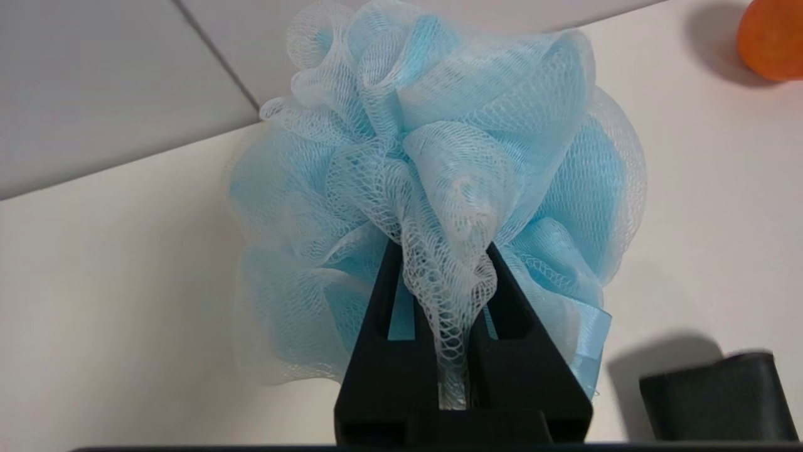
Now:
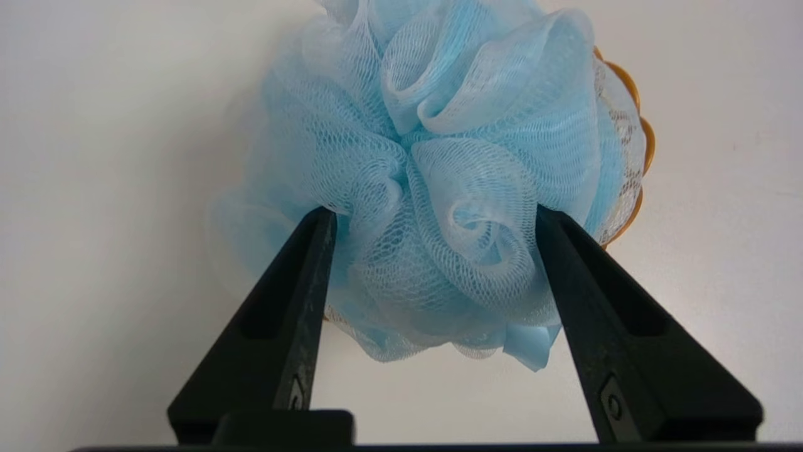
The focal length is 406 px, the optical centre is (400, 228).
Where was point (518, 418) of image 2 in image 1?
out of view
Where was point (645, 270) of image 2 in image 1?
out of view
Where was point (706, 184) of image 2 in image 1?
out of view
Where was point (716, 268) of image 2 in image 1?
out of view
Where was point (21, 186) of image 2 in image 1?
out of view
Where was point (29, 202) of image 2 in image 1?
out of view
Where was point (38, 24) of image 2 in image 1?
out of view
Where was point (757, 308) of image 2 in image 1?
out of view
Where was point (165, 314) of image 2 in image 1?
out of view
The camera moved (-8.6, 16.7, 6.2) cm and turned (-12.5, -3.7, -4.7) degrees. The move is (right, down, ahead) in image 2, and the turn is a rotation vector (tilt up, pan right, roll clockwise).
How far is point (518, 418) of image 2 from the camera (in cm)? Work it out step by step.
In image 1: out of view, so can't triangulate
Estimated depth ~ 22.9 cm
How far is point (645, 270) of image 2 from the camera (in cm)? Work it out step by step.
In image 1: out of view, so can't triangulate
Estimated depth ~ 22.6 cm
